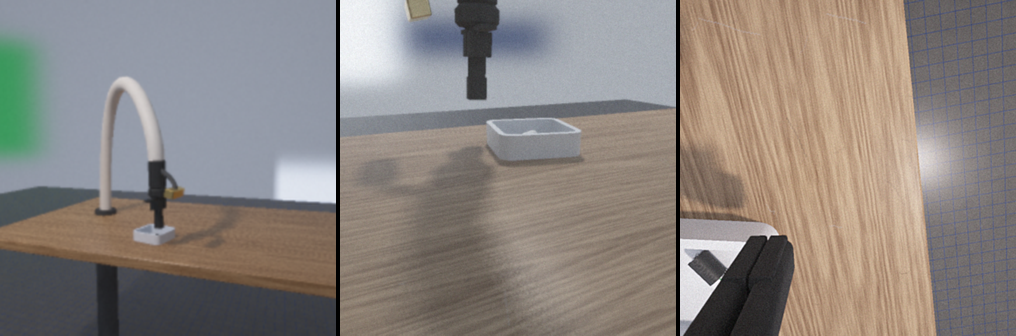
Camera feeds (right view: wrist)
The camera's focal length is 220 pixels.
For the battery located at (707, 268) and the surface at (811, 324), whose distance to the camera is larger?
surface at (811, 324)
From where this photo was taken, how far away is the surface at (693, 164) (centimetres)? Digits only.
14.8
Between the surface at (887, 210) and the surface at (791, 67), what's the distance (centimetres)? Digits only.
12.2
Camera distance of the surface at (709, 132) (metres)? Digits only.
0.144
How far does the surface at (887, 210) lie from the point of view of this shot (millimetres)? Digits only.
165
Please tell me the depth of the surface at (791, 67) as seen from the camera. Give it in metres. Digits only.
0.141
